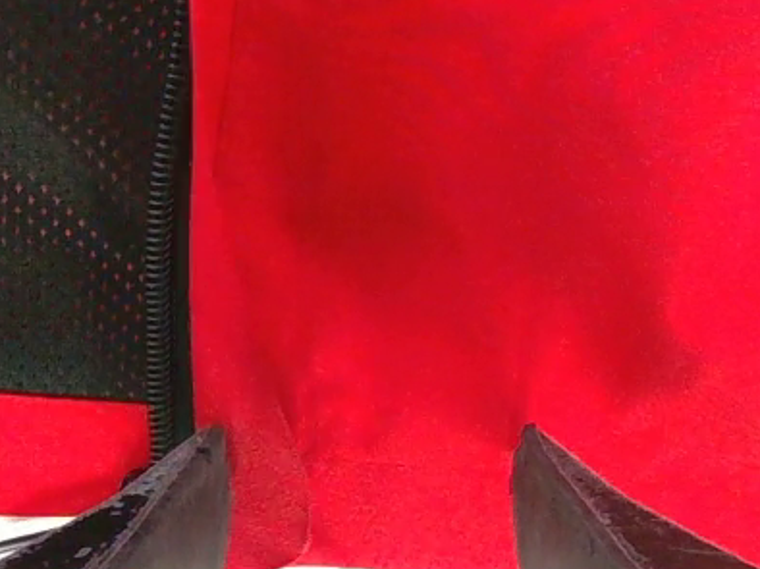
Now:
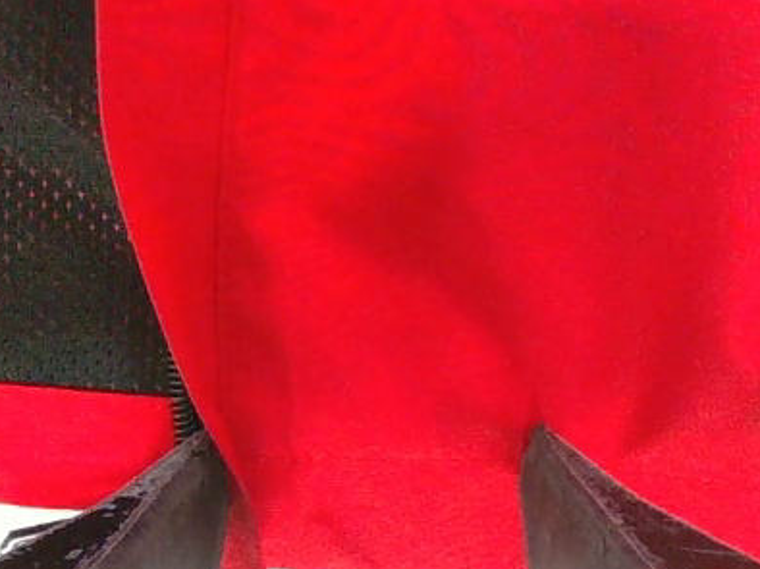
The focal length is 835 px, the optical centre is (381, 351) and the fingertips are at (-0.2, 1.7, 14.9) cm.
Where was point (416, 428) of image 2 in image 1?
[389, 428]
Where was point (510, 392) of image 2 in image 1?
[479, 398]
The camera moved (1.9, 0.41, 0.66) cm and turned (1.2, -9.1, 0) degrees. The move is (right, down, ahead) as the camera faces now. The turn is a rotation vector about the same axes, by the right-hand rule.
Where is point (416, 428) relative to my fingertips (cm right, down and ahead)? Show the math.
Same point in image 1: (389, 428)
Lens distortion: small
With the camera's turn undone = (389, 428) rotated by (-1.2, 9.1, 0) degrees = (523, 447)
Disparity in x = 523 - 416 = 107 px
Pixels from centre = 523 - 381 = 142 px
Depth = (focal length · move right - pixels from centre · move ahead) / disparity = (835 · 1.9 - 142 · 0.66) / 107 = (1586.5 - 93.72) / 107 = 1492.78 / 107 = 14.0 cm
Right of the camera = (x - centre x) · depth / focal length = (416 - 381) · 14.0 / 835 = 0.6 cm
Down from the camera = (y - centre y) · depth / focal length = (428 - 351) · 14.0 / 835 = 1.3 cm
From the fingertips = (right, down, depth) - fingertips = (0.6, 1.3, 14.0) - (-0.2, 1.7, 14.9) = (0.8, -0.4, -0.9) cm
Is that point where the fingertips would close? yes
